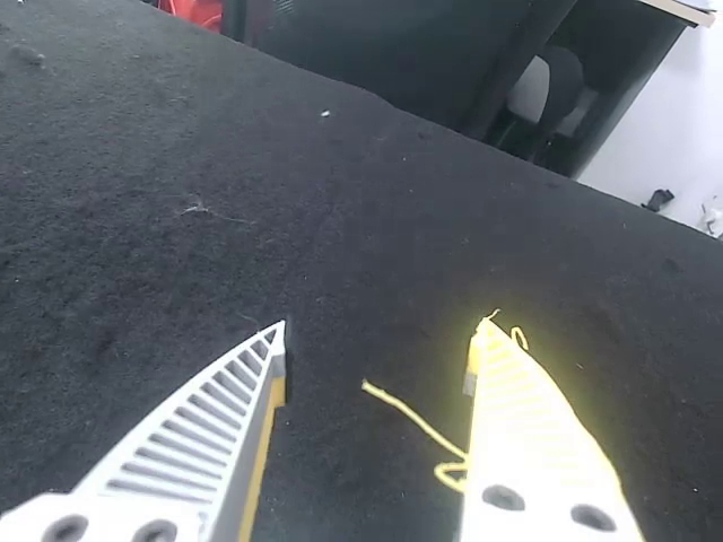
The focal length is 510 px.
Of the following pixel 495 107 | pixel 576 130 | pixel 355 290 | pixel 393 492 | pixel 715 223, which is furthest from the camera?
pixel 576 130

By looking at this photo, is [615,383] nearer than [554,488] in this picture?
No

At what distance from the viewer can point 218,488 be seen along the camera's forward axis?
0.267 ft

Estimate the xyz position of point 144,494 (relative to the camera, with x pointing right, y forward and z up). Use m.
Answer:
(-0.032, 0.080, -0.035)

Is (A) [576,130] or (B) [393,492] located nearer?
(B) [393,492]

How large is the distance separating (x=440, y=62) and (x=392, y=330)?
512 millimetres

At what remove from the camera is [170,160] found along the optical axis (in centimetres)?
30.7

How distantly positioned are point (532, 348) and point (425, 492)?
110 mm

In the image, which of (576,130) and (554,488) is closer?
(554,488)

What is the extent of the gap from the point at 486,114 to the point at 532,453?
0.719 meters

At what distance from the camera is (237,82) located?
386mm

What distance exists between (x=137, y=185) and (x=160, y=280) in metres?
0.070

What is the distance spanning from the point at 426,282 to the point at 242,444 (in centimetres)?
21.4

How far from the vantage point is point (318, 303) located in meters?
0.262

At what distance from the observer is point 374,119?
0.401 m

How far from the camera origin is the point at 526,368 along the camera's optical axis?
4.45 inches

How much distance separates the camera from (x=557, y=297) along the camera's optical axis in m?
0.316

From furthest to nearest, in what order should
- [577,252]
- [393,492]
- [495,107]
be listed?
[495,107] > [577,252] > [393,492]

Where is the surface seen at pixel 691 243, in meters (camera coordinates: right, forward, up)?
(0.268, 0.401, 0.017)

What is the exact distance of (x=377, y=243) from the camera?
305 mm

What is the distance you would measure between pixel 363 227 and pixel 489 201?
0.111 metres

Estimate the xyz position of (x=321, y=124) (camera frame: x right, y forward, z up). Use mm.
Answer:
(-19, 377, 103)

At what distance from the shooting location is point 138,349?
0.218 meters
